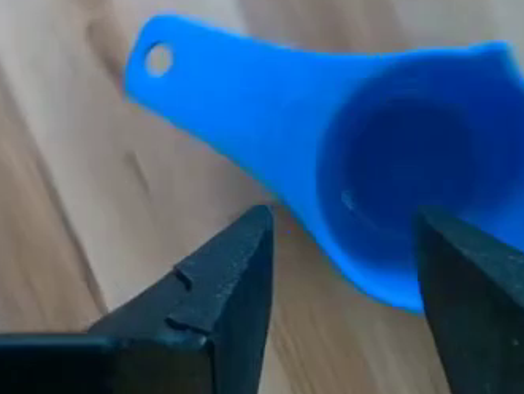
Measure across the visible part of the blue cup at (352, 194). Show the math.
Real span: about 6.6 cm
Opposite edges: (345, 275), (365, 54)
Span in the image = sqrt((365 - 345)^2 + (275 - 54)^2) = 222 px
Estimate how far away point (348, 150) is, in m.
0.192
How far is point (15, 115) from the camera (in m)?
0.197
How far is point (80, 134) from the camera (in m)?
0.197
